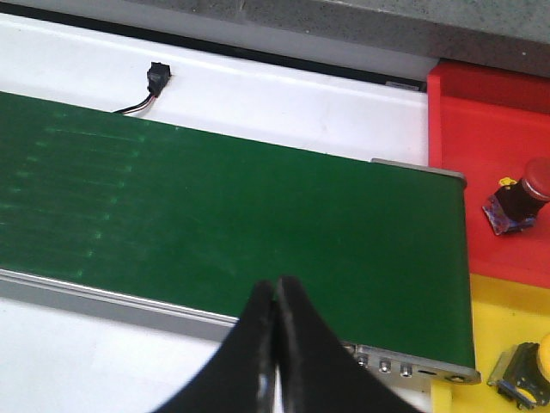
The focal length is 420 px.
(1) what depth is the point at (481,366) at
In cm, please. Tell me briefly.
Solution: The z-distance from the camera to the point at (481,366) is 33.6 centimeters.
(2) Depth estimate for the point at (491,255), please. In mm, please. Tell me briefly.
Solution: The point at (491,255) has a depth from the camera of 386 millimeters.
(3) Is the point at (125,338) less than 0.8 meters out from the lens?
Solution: yes
